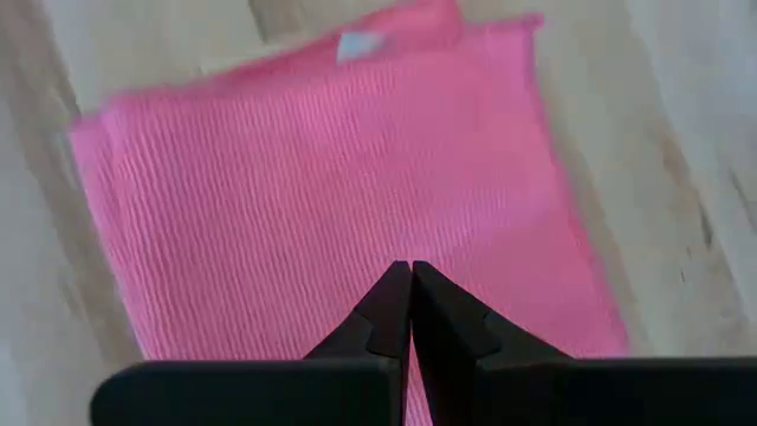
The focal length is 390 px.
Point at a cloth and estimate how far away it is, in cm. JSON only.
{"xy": [343, 188], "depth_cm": 15.3}
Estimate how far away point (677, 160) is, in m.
0.166
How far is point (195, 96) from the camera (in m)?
0.149
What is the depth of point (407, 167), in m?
0.156
